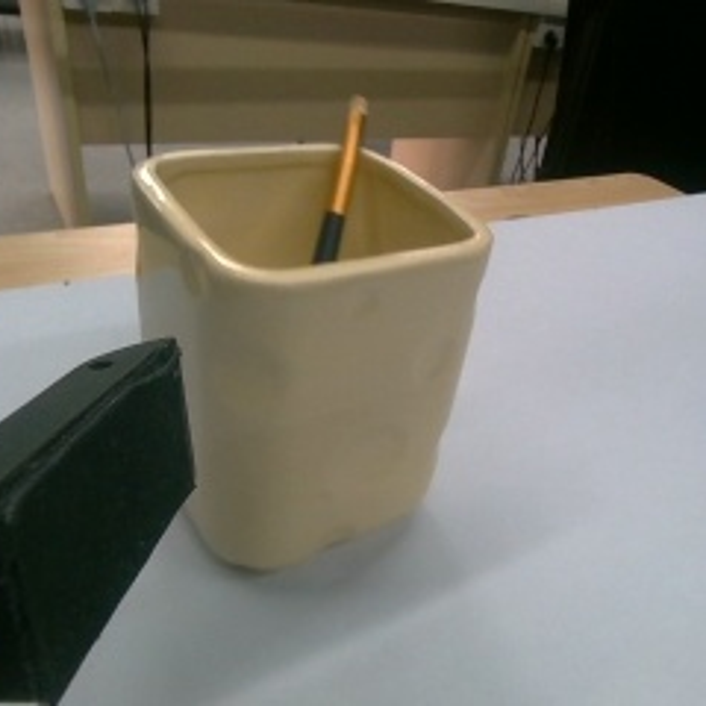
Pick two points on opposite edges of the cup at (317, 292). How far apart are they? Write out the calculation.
Actual size ≈ 13.2 cm
Opposite edges: (282, 146), (376, 529)
Size in pixels = sqrt((376 - 282)^2 + (529 - 146)^2) = 394 px
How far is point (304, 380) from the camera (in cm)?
16.0
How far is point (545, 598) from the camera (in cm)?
22.0
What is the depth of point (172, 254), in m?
0.157
